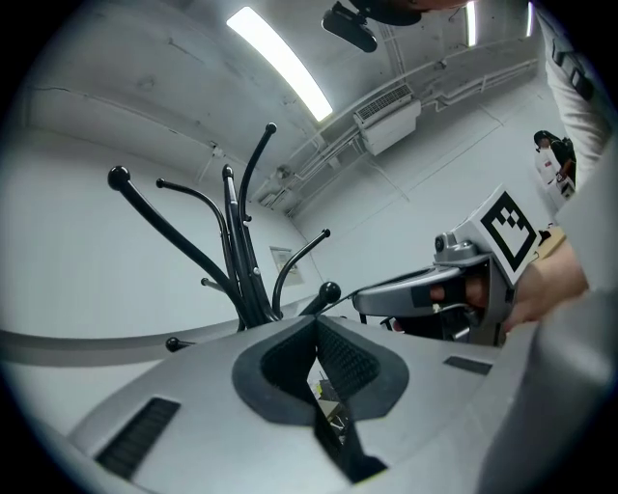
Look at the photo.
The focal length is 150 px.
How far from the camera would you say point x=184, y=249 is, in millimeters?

123 mm

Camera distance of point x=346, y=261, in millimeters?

2231 mm

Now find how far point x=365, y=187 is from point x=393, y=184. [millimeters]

438 mm

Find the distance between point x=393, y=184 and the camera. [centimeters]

196.2 cm

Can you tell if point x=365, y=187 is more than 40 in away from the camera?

yes

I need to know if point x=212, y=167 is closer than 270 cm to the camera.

yes

